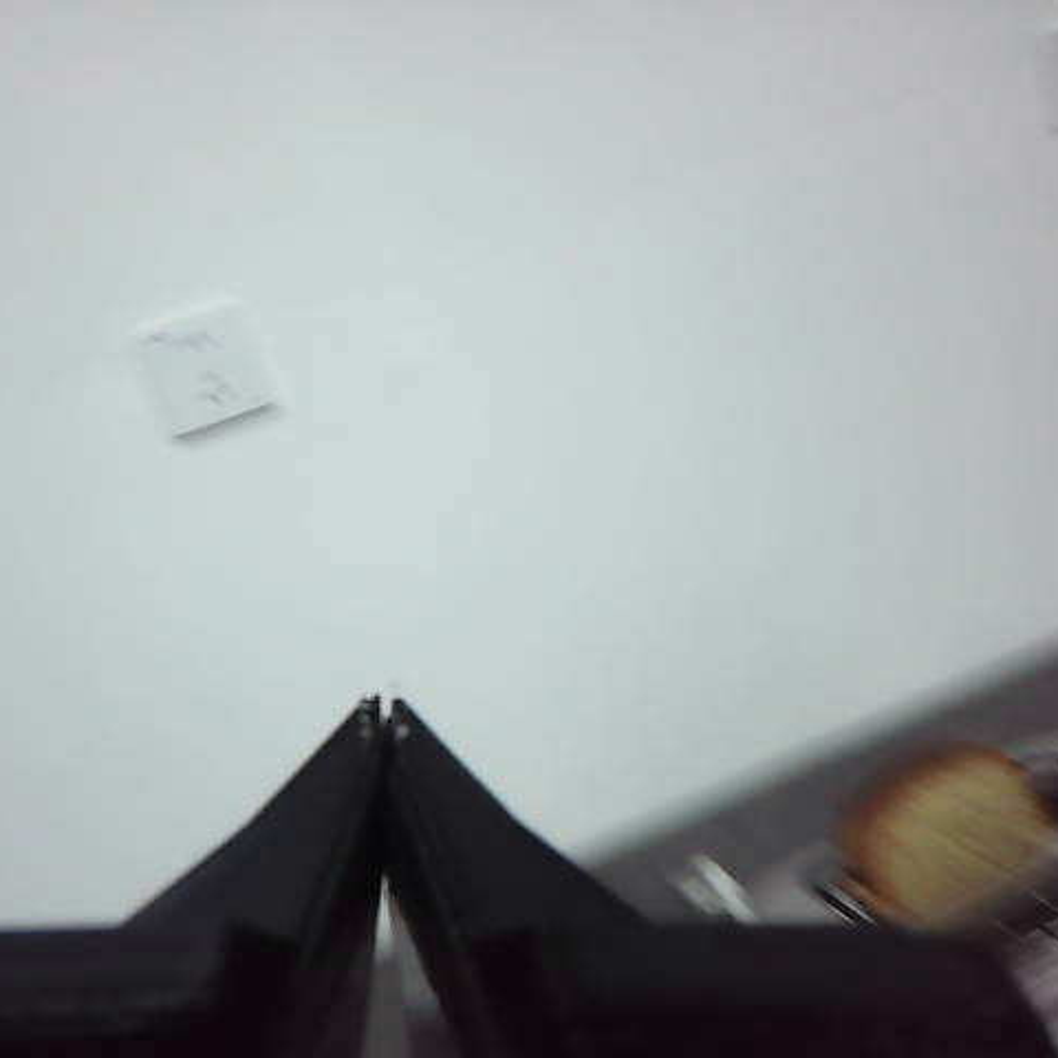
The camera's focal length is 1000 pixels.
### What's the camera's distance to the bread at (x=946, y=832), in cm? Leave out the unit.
48.4

